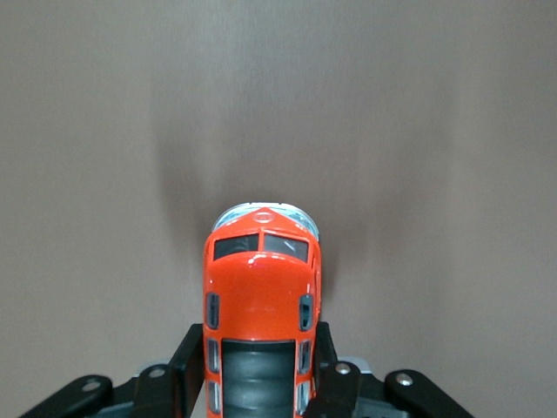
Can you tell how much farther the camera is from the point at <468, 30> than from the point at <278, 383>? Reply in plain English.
2.2 cm farther.
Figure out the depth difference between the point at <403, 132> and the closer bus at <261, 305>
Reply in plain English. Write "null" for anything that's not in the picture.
Just about 3.0 cm.
